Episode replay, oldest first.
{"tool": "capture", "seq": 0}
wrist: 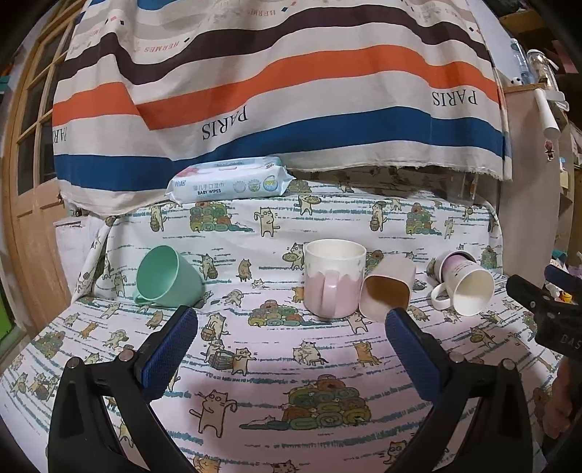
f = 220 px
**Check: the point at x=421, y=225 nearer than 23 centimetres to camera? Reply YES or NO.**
NO.

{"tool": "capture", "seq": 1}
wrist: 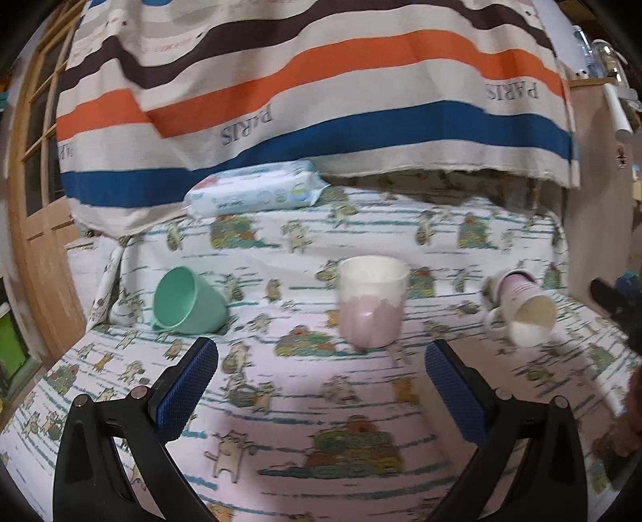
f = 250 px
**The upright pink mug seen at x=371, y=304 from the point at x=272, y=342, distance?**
13 centimetres.

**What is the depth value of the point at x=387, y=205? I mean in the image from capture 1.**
36 centimetres.

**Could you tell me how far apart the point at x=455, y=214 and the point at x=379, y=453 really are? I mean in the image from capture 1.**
35 centimetres.

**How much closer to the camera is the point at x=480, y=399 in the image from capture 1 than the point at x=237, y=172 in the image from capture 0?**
28 centimetres.

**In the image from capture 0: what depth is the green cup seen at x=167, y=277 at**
33 centimetres.

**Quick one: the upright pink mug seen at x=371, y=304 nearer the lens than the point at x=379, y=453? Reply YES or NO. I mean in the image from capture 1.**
NO.

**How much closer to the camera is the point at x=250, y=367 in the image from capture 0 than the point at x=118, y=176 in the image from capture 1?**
7 centimetres.

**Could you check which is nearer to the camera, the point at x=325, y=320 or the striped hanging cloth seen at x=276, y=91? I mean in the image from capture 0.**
The point at x=325, y=320.

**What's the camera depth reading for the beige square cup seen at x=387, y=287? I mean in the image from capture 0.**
30 centimetres.

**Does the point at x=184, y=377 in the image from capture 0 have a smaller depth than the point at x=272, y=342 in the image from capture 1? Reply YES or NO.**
YES.

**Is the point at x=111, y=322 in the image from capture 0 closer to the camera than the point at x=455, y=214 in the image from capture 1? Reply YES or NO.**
YES.

